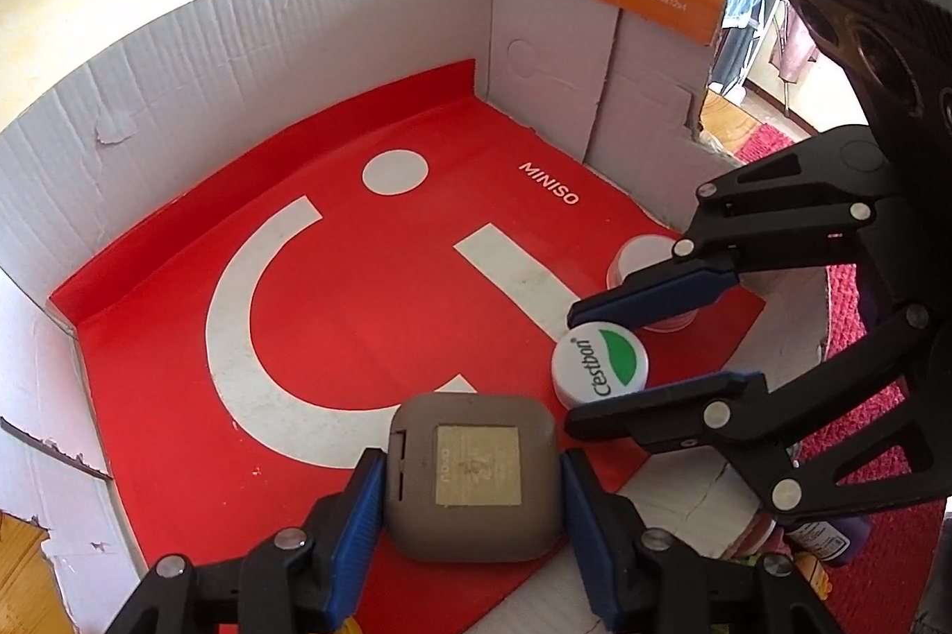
If a marble started at the box at (x=196, y=50) and rolled straight toward the left edge of the photo, would it cross the photo's centre line?
no

Where would you grab the box at (x=196, y=50), its left or right side, to pull it in toward the middle of the image?
right

